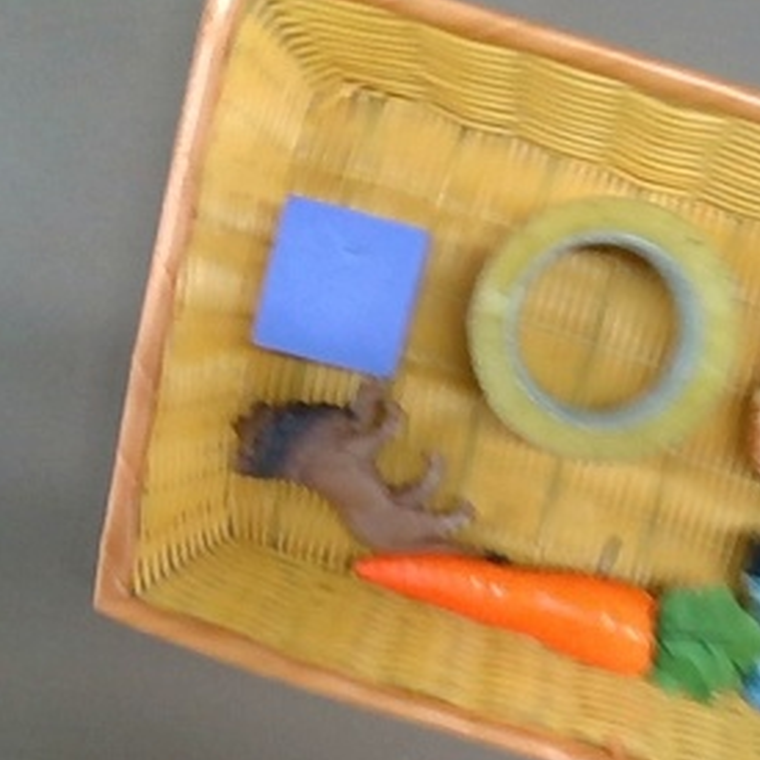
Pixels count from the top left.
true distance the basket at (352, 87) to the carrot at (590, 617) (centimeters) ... 26
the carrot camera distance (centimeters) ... 49
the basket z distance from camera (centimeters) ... 46
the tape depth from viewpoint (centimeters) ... 47
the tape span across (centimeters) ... 11
